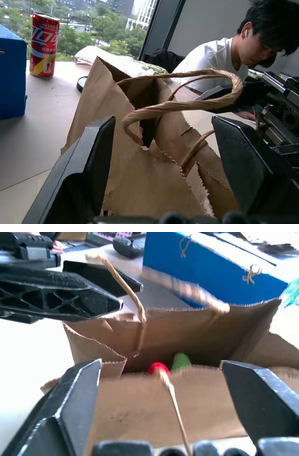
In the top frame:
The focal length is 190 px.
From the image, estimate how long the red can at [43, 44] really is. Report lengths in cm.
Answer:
14.1 cm
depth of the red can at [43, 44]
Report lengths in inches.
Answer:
16.4 in
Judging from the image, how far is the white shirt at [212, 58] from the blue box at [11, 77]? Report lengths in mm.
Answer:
829 mm
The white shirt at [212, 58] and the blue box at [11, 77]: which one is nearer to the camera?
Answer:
the blue box
